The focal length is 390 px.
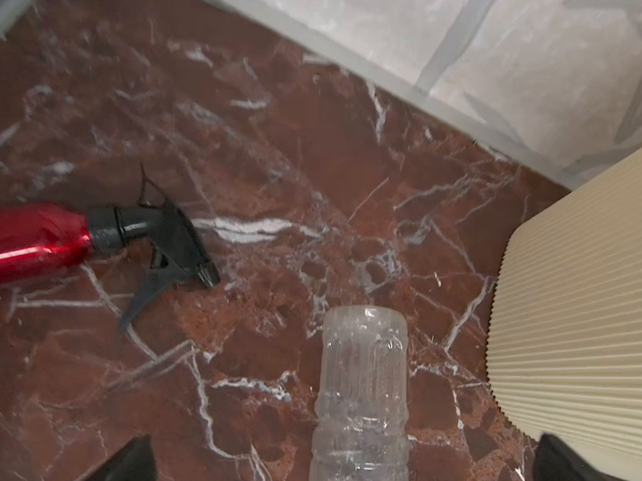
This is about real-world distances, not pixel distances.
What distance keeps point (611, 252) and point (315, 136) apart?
24.3 centimetres

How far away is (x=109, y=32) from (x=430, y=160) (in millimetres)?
302

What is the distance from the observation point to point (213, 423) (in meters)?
0.269

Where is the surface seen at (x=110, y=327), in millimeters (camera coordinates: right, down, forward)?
(-141, 55, 271)

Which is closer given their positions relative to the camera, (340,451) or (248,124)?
(340,451)

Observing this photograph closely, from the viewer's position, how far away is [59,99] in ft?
1.012

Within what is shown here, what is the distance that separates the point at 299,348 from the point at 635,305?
21.5cm

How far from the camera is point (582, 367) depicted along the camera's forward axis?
23.0 cm

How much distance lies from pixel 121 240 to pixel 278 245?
11.0cm

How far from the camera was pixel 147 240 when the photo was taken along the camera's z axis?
0.293 metres

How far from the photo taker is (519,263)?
33.3 cm

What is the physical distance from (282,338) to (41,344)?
0.155 m

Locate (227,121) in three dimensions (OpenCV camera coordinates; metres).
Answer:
(-0.079, -0.095, 0.337)

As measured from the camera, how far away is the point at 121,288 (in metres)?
0.279

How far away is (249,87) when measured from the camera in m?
0.352

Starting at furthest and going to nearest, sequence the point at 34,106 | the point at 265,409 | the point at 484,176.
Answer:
the point at 484,176 → the point at 34,106 → the point at 265,409

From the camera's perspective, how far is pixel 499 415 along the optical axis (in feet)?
1.044

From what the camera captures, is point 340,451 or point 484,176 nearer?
point 340,451

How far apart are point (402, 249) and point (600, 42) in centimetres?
24.1

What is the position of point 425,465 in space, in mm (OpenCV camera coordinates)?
(81, 161, 293)

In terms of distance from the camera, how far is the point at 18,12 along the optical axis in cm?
32.2

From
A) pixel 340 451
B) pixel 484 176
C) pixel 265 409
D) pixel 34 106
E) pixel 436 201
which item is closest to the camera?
pixel 340 451

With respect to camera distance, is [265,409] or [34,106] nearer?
[265,409]
